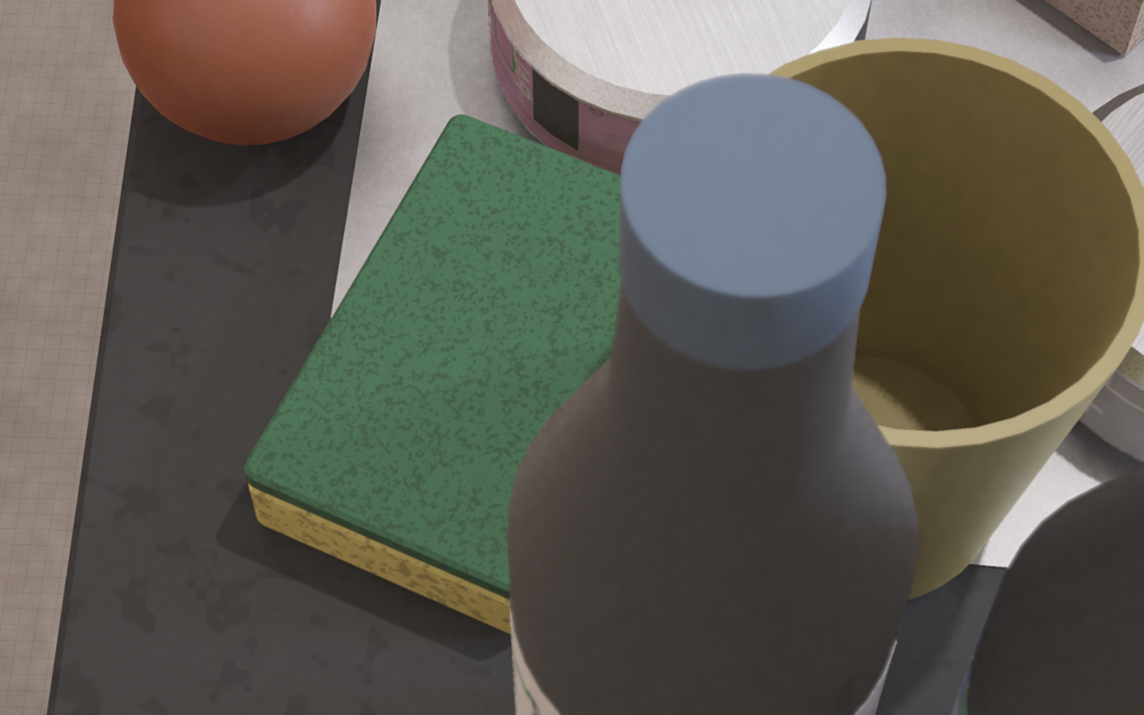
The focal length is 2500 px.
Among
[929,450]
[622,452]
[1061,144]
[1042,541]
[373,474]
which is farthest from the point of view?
[373,474]

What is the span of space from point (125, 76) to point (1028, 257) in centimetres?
91.0

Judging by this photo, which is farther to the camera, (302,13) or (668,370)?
(302,13)

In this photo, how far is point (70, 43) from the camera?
133.2 centimetres

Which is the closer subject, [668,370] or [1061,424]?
[668,370]

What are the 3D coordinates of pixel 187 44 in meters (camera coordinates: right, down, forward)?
(-0.080, -0.065, 0.518)

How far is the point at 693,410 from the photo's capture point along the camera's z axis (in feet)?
0.994

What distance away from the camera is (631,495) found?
32.8 centimetres

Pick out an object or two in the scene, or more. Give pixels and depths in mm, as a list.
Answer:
- sponge [447, 367]: 506 mm

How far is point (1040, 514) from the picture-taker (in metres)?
0.517

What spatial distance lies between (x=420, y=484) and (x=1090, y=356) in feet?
0.435

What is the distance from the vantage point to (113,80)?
1320 mm

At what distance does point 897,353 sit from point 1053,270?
60 millimetres

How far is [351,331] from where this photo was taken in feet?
1.673

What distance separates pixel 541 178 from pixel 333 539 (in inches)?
3.49

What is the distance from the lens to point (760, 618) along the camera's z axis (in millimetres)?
337

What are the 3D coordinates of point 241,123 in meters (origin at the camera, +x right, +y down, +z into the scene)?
(-0.070, -0.050, 0.530)

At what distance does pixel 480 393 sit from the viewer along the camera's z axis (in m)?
0.503
